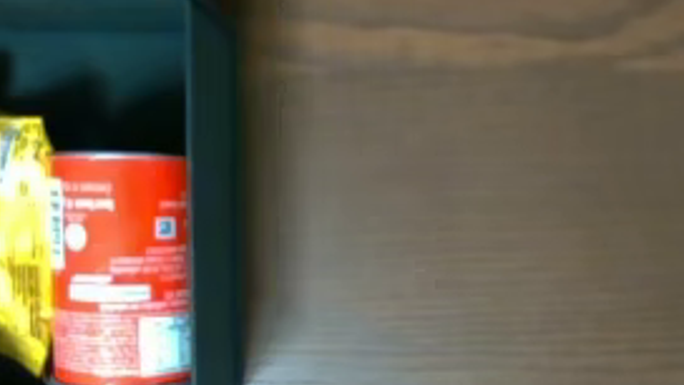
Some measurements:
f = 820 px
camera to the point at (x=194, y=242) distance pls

approx. 13.2 in

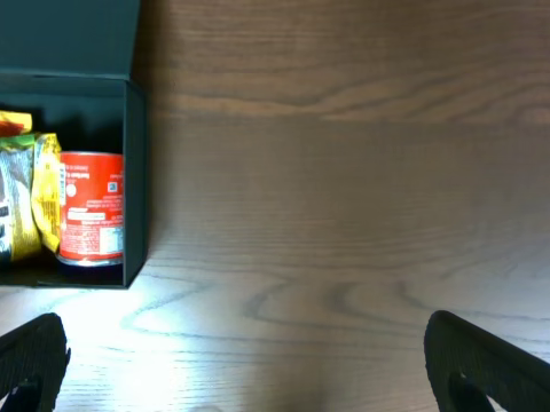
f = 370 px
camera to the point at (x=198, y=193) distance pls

approx. 15.5 in

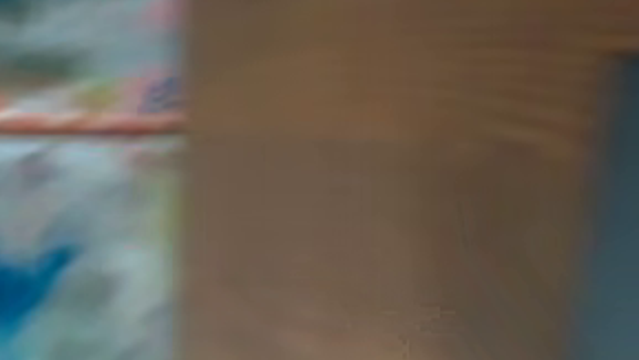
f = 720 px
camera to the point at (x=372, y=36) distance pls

approx. 25.2 in

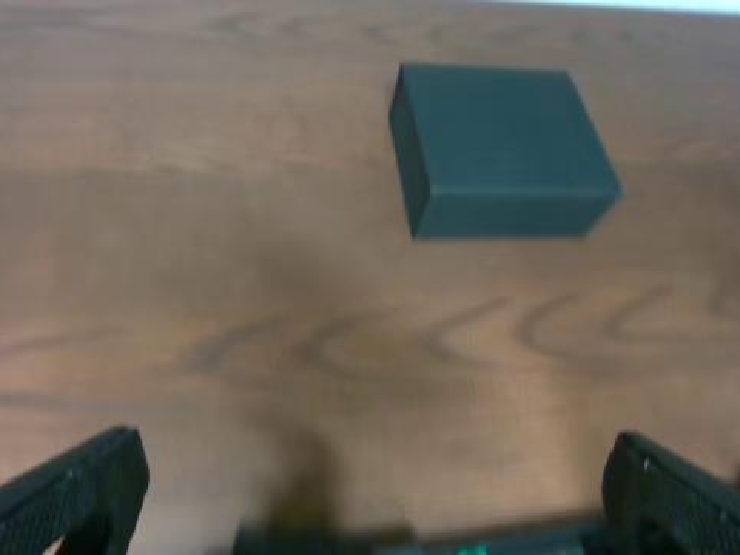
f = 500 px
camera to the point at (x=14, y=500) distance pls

approx. 2.5 in

